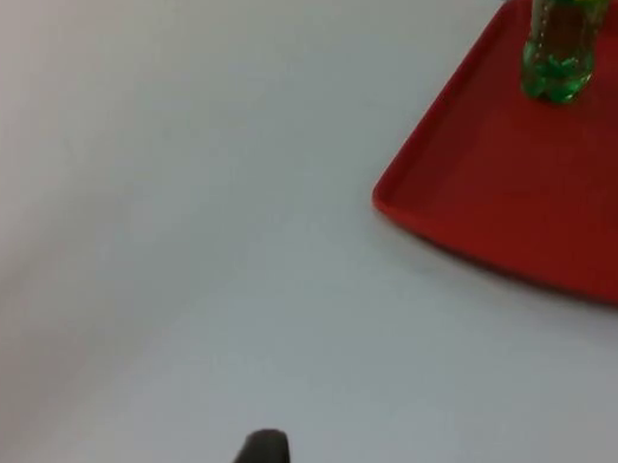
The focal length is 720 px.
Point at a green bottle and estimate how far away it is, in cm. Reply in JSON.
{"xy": [571, 6], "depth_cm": 56.5}
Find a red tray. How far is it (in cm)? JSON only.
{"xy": [513, 181], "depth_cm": 57.1}
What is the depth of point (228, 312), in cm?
50.0
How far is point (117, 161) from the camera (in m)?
0.613
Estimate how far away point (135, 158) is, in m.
0.614
